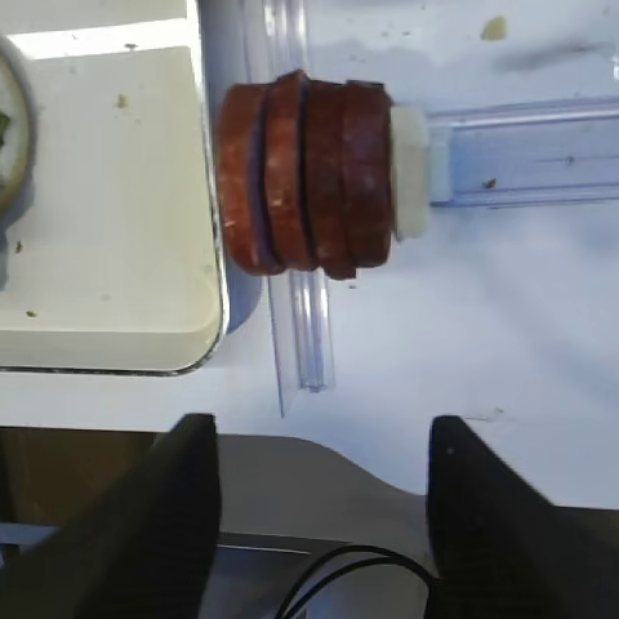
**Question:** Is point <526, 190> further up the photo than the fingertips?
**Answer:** Yes

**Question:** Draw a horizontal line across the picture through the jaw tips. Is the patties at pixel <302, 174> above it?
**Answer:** Yes

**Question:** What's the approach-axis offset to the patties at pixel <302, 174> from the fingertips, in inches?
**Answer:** About 3 in

